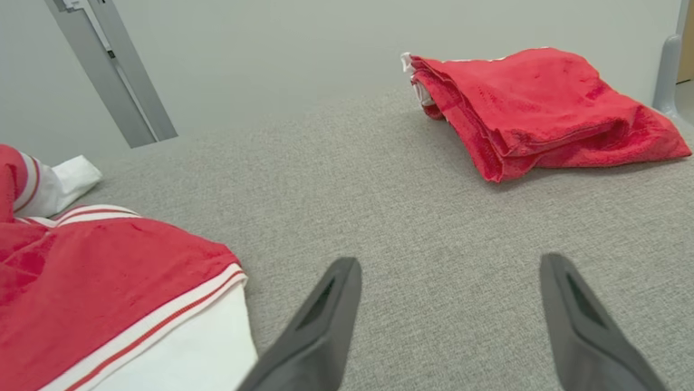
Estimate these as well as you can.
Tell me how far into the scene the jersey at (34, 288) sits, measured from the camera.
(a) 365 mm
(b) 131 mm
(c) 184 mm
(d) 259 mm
d
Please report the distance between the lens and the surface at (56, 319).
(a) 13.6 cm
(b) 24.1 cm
b
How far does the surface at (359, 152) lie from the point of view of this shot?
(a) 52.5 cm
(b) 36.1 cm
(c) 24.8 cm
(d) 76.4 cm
b
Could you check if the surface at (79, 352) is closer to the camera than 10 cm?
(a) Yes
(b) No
b
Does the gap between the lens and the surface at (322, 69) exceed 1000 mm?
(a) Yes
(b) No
b
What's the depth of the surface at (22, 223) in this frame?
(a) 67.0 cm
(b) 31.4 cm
b
